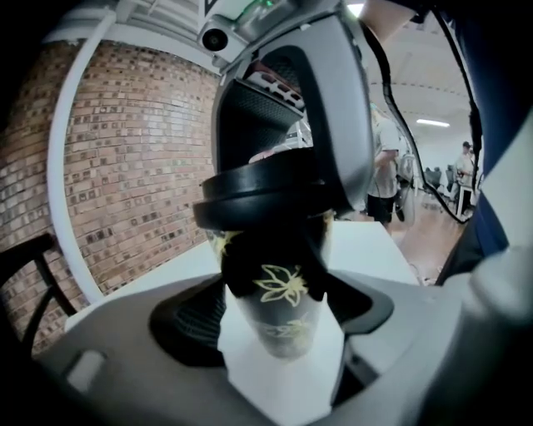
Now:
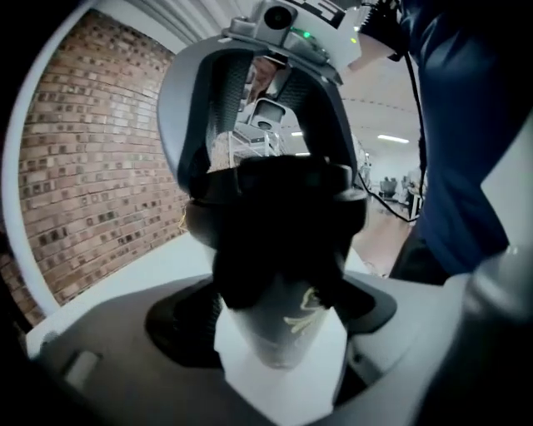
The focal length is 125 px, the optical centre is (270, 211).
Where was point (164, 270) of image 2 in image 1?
[204, 267]
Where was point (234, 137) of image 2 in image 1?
hidden
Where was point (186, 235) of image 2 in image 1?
hidden
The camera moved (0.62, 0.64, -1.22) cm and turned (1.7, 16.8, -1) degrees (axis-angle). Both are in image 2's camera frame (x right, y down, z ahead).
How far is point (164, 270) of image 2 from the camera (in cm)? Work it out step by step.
Match in image 1: (204, 267)
Lens distortion: too large to triangulate
Depth by eye ≈ 24.0 cm
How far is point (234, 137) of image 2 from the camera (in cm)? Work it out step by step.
Match in image 1: hidden, so can't triangulate
Depth by eye ≈ 172.8 cm
